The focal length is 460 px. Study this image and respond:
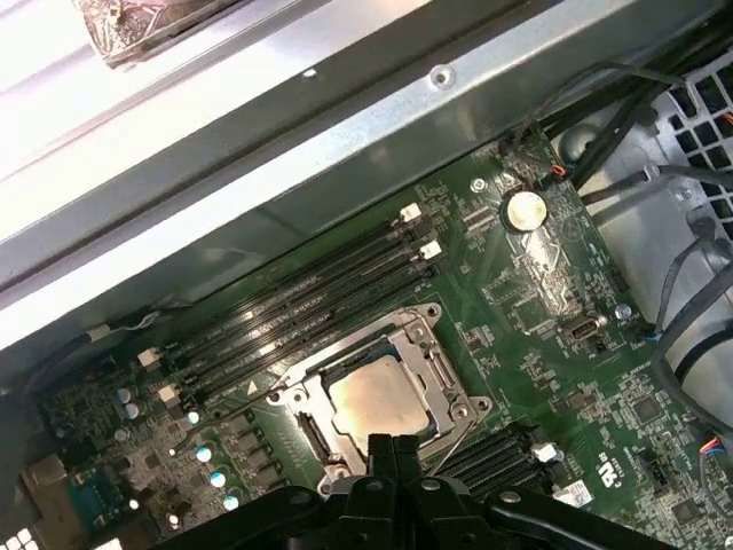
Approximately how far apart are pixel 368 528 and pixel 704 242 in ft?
0.830

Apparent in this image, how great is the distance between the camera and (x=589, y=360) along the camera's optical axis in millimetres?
237

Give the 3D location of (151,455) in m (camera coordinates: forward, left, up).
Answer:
(0.238, 0.112, -0.093)

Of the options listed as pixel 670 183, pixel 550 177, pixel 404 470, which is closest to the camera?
pixel 404 470

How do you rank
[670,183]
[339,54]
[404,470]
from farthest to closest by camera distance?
1. [670,183]
2. [404,470]
3. [339,54]

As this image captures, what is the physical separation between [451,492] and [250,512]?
4.8 cm

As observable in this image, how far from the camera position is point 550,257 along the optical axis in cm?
23.6

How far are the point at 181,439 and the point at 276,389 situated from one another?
58 millimetres

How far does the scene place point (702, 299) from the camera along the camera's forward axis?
0.184 meters

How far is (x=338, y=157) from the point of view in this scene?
0.289 ft

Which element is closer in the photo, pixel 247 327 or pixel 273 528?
pixel 273 528

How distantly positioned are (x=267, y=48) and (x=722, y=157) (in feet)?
0.807

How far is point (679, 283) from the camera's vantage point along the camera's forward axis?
0.814 feet

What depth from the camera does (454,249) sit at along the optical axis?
0.237 m

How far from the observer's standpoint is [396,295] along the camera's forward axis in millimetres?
234

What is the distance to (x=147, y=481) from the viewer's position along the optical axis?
0.240 metres

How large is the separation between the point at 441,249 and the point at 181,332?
0.142 metres

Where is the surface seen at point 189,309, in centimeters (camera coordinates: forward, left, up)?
(23.5, 9.0, -1.5)

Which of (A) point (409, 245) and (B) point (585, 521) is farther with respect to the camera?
(A) point (409, 245)

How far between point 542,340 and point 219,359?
0.553ft

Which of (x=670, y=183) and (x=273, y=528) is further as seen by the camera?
(x=670, y=183)

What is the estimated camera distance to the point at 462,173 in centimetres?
23.6

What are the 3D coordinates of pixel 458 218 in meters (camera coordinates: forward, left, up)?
(0.236, -0.049, 0.032)
